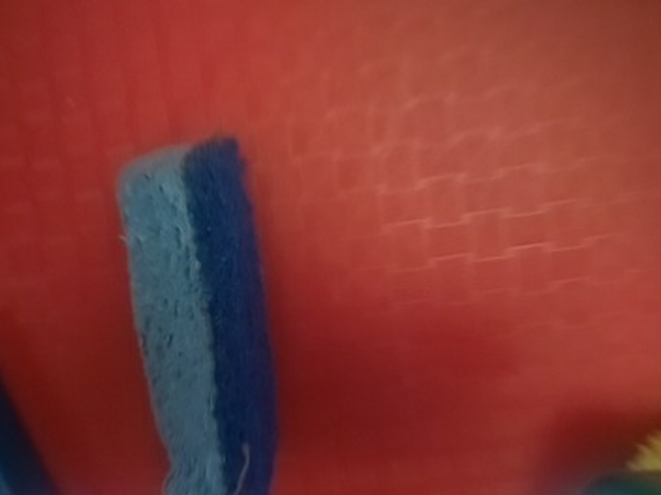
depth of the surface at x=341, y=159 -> 129 millimeters
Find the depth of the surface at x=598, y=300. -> 128 millimeters
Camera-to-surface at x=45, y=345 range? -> 131 millimeters
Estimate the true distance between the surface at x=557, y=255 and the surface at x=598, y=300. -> 13 millimeters
